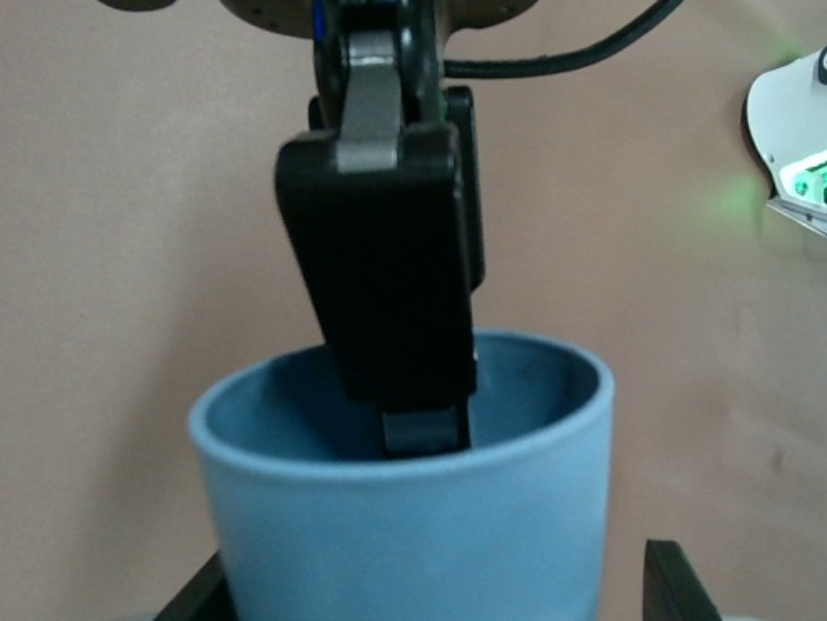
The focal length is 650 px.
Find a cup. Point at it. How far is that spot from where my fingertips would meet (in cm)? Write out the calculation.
Where the fingertips would meet: pixel (453, 579), depth ~ 16.4 cm
Cup: pixel (419, 593), depth ~ 10.9 cm
Ahead = object depth - fingertip depth = 10.9 - 16.4 = -5.5 cm
Right of the fingertips ~ -0.2 cm
Down from the fingertips ~ -1.8 cm
Total distance = sqrt(ahead**2 + right**2 + down**2) = sqrt((-5.5)**2 + (-0.2)**2 + (-1.8)**2) = 5.8 cm
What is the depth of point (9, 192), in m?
0.409
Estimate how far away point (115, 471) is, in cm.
40.7
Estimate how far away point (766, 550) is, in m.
0.626
